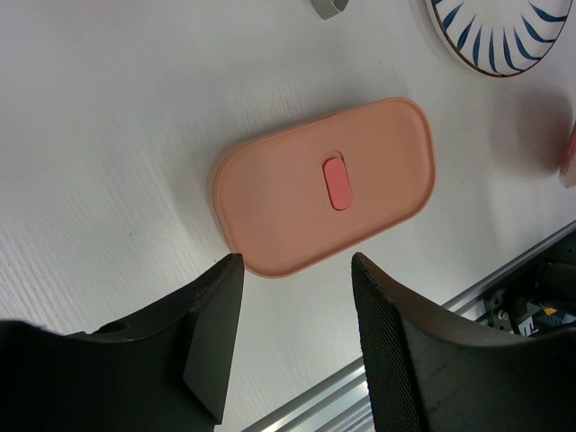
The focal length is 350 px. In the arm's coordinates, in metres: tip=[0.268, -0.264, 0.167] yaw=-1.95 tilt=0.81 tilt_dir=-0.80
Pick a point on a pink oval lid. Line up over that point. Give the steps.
Pink oval lid: pixel (302, 193)
Spot straight below the gripper: (237, 224)
Offset right in the image ≈ 0.049 m
Offset up in the image ≈ 0.020 m
Image right, in the arm's axes = (cos(yaw), sin(yaw)) = (cos(-1.95), sin(-1.95)) = (-0.370, -0.929)
Image up, in the arm's axes = (-sin(yaw), cos(yaw)) = (0.929, -0.370)
Move = offset right × image right + offset up × image up = 0.049 × (-0.370, -0.929) + 0.020 × (0.929, -0.370) = (0.000, -0.053) m
New position = tip + move = (0.268, -0.264) + (0.000, -0.053) = (0.268, -0.317) m
Length of the move = √(0.000² + (-0.053)²) = 0.053 m
Already lined up (within 0.02 m)? 0.053 ≥ 0.02, so no
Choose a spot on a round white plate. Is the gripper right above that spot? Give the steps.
Round white plate: pixel (500, 38)
Spot straight below the gripper: (237, 224)
Offset right in the image ≈ 0.290 m
Offset up in the image ≈ 0.169 m
Image right, in the arm's axes = (cos(yaw), sin(yaw)) = (cos(-1.95), sin(-1.95)) = (-0.370, -0.929)
Image up, in the arm's axes = (-sin(yaw), cos(yaw)) = (0.929, -0.370)
Move = offset right × image right + offset up × image up = 0.290 × (-0.370, -0.929) + 0.169 × (0.929, -0.370) = (0.050, -0.332) m
New position = tip + move = (0.268, -0.264) + (0.050, -0.332) = (0.318, -0.596) m
Length of the move = √(0.050² + (-0.332)²) = 0.336 m
Lined up (within 0.02 m)? 0.336 ≥ 0.02, so no
